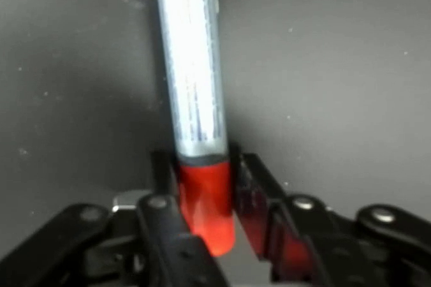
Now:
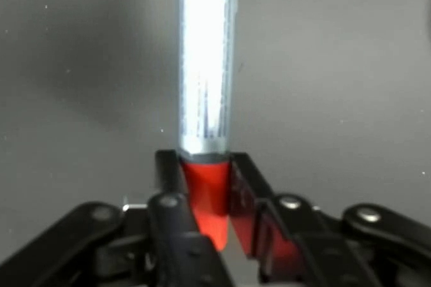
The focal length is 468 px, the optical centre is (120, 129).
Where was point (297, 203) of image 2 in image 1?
on the gripper
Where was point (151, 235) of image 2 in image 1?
on the gripper
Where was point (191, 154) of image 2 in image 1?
moved
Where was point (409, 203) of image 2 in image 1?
out of view
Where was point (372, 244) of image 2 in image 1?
on the gripper
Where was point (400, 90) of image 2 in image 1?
out of view
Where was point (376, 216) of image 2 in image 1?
on the gripper
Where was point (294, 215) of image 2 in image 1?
on the gripper
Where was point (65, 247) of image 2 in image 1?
on the gripper
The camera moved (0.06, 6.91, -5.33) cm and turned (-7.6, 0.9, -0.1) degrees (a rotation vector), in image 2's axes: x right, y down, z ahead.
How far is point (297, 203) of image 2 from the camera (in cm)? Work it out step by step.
Same point in image 1: it moves with the camera, so can't triangulate
Depth ≈ 12.7 cm
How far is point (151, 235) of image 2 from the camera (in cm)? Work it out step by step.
Same point in image 1: it moves with the camera, so can't triangulate
Depth ≈ 11.6 cm
